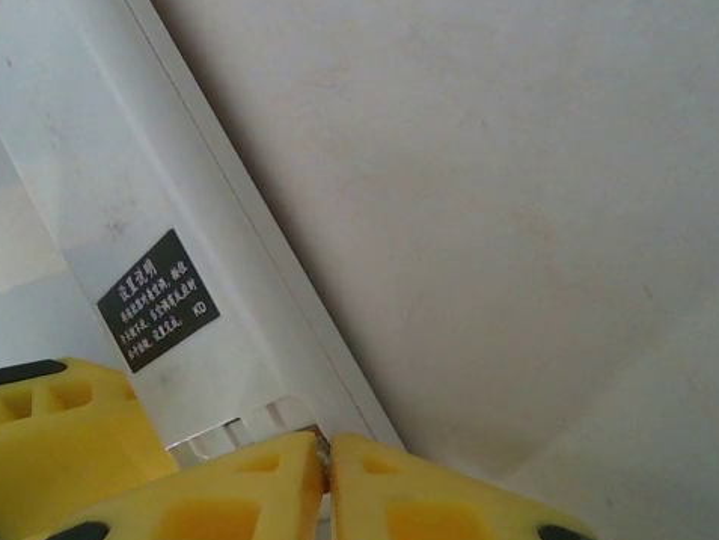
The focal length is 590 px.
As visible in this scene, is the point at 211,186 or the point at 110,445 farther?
the point at 110,445

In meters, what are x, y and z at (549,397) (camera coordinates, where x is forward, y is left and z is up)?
(0.086, -0.027, -0.018)

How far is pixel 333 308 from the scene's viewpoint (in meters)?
0.106

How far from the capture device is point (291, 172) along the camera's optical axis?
0.103 meters

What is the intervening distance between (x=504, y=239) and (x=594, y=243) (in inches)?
0.47

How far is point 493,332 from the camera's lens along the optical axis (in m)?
0.089

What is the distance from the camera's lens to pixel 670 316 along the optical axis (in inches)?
2.91

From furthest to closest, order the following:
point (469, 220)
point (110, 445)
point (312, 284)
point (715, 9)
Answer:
point (110, 445)
point (312, 284)
point (469, 220)
point (715, 9)

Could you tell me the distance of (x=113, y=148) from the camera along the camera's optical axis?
4.02 inches

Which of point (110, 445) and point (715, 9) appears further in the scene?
point (110, 445)

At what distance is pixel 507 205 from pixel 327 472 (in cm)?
4.9

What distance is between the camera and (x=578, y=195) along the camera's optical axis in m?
0.076

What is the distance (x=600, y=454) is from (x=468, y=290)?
0.028 m

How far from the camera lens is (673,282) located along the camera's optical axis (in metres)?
0.073

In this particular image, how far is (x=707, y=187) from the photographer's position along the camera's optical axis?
0.222 feet

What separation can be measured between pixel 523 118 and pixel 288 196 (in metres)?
0.044

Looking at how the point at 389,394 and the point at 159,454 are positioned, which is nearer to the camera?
the point at 389,394

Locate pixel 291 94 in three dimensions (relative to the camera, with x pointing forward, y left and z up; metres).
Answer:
(0.099, 0.012, 0.030)

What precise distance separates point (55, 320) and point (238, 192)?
0.115 m

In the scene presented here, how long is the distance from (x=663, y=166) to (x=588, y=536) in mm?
42

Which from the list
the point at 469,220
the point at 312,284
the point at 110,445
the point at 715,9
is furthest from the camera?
the point at 110,445

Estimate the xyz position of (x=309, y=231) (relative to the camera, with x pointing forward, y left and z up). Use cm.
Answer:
(10.5, 0.9, 0.7)

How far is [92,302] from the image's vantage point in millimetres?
122
